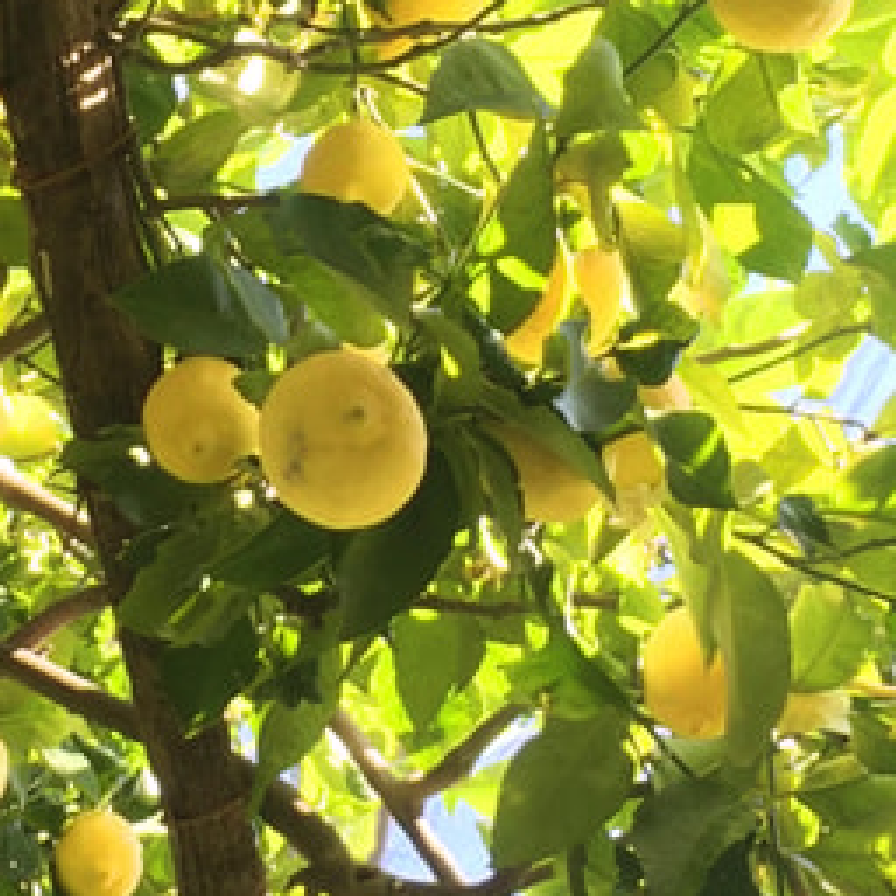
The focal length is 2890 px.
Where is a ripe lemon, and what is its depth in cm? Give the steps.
Location: (344, 439)
Edges: (316, 355), (369, 526)
Size in pixels = √((369 - 316)² + (526 - 355)²) = 179 px
Actual size ≈ 7.4 cm
Depth = focal length × actual size / size in pixels = 2890 × 7.4 / 179 = 119.5 cm
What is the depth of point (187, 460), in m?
1.36
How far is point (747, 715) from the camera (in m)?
1.21
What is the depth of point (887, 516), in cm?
132.0
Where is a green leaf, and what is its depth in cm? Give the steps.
Location: (750, 656)
Edges: (747, 558), (754, 761)
Size in pixels = √((754 - 747)² + (761 - 558)²) = 203 px
Actual size ≈ 8.5 cm
Depth = focal length × actual size / size in pixels = 2890 × 8.5 / 203 = 121.0 cm
